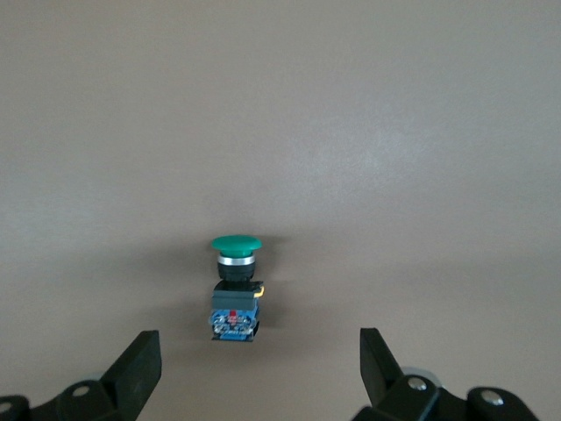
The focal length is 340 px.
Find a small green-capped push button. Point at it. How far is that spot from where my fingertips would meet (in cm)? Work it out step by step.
Where the fingertips would meet: at (260, 335), depth ≈ 16.4 cm
Small green-capped push button: at (232, 246), depth ≈ 25.8 cm
Forward = object depth - fingertip depth = 25.8 - 16.4 = 9.4 cm
Right of the fingertips ≈ -2.7 cm
Down from the fingertips ≈ -3.4 cm
Distance = √(forward² + right² + down²) = √(9.4² + (-2.7)² + (-3.4)²) = 10.4 cm
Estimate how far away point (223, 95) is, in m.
0.278
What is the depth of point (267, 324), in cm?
28.5
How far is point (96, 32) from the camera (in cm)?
28.1
